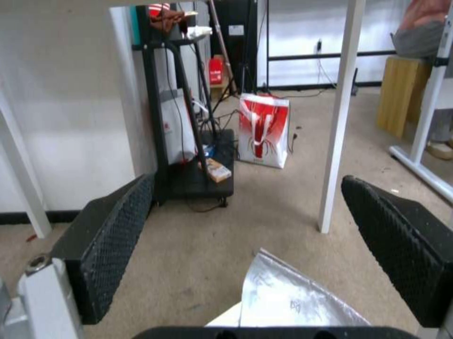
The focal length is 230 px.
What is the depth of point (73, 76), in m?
0.832
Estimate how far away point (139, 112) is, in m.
1.006
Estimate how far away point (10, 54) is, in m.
0.807
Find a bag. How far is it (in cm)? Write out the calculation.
Pixel: (264, 114)
Edges: (239, 129), (288, 132)
Span in pixels = √((288 − 239)² + (132 − 129)²) = 49 px
Real span ≈ 28.3 cm
Depth = focal length × real span ÷ span in pixels = 230 × 28.3 ÷ 49 = 132.8 cm
